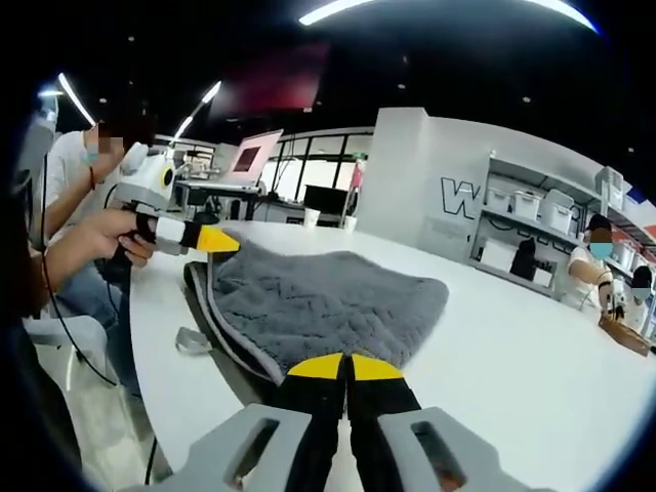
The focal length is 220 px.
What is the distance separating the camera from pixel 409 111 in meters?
2.42

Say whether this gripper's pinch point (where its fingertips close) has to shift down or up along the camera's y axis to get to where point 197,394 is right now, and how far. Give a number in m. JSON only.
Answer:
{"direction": "down", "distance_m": 0.030}

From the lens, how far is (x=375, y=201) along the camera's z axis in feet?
9.25

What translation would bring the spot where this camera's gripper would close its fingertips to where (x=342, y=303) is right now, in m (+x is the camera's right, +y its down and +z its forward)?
(-0.006, -0.004, 0.104)

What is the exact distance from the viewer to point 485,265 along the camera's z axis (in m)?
1.78

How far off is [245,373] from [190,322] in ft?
0.26

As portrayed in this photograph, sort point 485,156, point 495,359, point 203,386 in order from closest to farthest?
point 203,386 → point 495,359 → point 485,156

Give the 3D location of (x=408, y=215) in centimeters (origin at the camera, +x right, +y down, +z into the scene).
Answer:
(88.6, -51.9, 262.1)

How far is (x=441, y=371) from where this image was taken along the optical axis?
0.564ft

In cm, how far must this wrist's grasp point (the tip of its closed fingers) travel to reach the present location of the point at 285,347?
4.5

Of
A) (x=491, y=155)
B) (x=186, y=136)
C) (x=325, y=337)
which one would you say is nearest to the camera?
(x=325, y=337)

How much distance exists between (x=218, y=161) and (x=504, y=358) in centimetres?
631.3

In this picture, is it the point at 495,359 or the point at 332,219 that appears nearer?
the point at 495,359

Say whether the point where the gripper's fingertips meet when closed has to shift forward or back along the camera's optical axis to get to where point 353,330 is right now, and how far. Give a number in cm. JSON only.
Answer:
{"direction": "forward", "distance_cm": 4.4}

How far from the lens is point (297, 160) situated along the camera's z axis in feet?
15.15

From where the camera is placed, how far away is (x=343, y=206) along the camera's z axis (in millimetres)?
3116

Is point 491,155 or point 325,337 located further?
point 491,155

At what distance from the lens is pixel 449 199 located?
244.7 cm

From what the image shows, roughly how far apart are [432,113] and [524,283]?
2506 millimetres

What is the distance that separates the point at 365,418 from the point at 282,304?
0.490 feet

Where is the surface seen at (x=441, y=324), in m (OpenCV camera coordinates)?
(0.148, 0.098, 0.279)

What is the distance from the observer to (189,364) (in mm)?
114

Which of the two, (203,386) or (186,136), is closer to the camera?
(203,386)

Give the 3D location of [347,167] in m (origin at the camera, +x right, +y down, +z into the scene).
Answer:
(0.180, -1.661, 3.811)

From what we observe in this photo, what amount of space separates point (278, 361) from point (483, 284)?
0.75 meters

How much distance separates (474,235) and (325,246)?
70.83 inches

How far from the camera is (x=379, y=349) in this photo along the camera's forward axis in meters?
0.16
